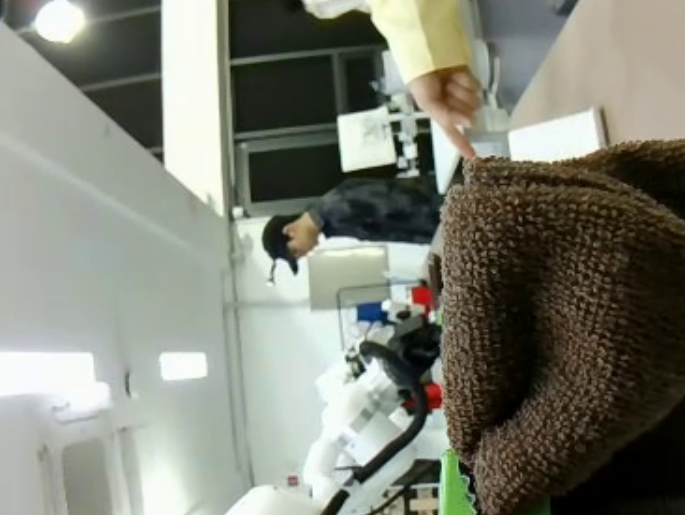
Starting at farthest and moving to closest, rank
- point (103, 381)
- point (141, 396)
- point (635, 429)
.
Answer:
point (141, 396), point (103, 381), point (635, 429)

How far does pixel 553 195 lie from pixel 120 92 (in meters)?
6.887

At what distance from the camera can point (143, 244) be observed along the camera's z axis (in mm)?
4297

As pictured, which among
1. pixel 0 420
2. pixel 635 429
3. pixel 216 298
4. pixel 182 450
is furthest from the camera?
pixel 216 298

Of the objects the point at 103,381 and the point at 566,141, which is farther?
the point at 103,381

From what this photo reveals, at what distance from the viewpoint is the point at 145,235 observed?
4.318 meters

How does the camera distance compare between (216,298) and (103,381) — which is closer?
(103,381)

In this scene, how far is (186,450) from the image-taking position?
4.425 metres

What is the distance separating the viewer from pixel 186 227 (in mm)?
5312

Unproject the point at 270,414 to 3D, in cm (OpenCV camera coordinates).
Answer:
(-64.0, 138.1, 589.0)

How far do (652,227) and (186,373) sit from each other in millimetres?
4856

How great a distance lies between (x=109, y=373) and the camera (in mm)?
3422

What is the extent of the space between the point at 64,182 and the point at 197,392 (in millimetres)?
2196

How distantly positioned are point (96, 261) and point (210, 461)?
206.3 cm

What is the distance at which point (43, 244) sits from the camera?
294.7cm

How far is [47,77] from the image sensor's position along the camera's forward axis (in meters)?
3.126

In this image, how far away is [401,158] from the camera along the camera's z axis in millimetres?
5123

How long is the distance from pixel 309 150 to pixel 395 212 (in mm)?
4192

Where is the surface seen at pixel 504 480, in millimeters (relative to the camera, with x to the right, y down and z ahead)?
(28, 38, 110)

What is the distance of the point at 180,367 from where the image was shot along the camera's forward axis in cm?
464.1

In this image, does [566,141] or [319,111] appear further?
[319,111]

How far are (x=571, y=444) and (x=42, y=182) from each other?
3.251 meters

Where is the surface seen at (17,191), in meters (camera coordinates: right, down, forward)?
(-1.421, -0.299, 2.762)
